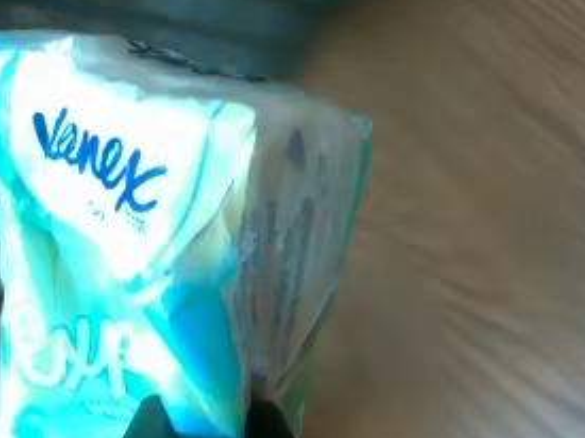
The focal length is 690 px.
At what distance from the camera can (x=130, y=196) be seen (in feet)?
0.25

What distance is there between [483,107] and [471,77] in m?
0.02

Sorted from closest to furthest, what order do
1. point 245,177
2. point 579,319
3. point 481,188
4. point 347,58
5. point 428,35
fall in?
point 245,177
point 579,319
point 481,188
point 428,35
point 347,58

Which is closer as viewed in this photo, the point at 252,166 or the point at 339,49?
the point at 252,166

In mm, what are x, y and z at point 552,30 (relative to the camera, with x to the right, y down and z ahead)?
(133, -97, 363)

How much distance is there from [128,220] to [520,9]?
0.35 m

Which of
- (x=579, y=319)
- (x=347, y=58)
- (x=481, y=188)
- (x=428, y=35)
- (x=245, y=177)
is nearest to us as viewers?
(x=245, y=177)

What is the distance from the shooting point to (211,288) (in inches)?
2.96

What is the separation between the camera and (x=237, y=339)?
0.08 m

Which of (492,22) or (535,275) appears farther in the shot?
(492,22)

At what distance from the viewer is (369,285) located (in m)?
0.46

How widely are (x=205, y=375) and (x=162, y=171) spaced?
0.077 feet

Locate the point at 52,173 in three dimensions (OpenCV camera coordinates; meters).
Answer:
(-0.030, -0.006, 0.083)

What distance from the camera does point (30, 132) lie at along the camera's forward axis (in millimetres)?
85

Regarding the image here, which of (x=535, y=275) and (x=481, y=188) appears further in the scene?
(x=481, y=188)

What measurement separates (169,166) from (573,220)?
0.31m

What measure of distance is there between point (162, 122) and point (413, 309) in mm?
368

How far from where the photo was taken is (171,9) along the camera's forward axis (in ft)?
1.40

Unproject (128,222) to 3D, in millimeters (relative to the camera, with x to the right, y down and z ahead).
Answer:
(-19, 0, 77)

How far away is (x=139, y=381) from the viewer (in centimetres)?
8.1

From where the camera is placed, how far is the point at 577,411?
34.1 centimetres

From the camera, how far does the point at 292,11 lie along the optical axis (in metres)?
0.48
